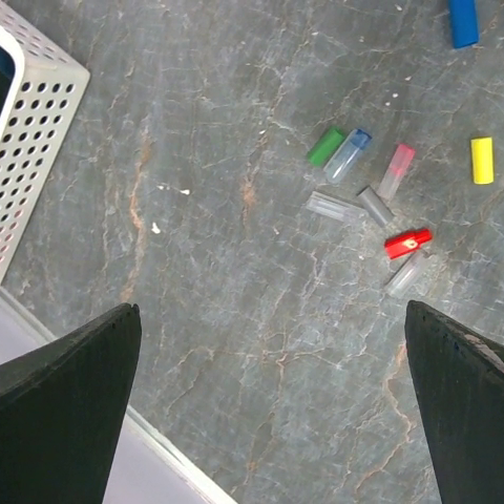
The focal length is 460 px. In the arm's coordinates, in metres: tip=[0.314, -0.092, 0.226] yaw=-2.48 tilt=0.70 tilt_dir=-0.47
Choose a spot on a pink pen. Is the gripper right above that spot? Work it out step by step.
Pink pen: at (404, 154)
Where the gripper would land: (367, 210)
Offset right in the picture ~ 0.026 m
Offset up in the picture ~ 0.041 m
Picture right, in the arm's axes = (cos(yaw), sin(yaw)) = (cos(-2.48), sin(-2.48)) = (-0.789, -0.614)
Picture up, in the arm's axes = (-sin(yaw), cos(yaw)) = (0.614, -0.789)
Move = offset right * picture right + offset up * picture up = 0.026 * (-0.789, -0.614) + 0.041 * (0.614, -0.789) = (0.005, -0.048) m
New position = tip + move = (0.314, -0.092) + (0.005, -0.048) = (0.319, -0.140) m
Length of the move = sqrt(0.005**2 + (-0.048)**2) = 0.048 m
Lined up (within 0.02 m)? 0.048 >= 0.02, so no
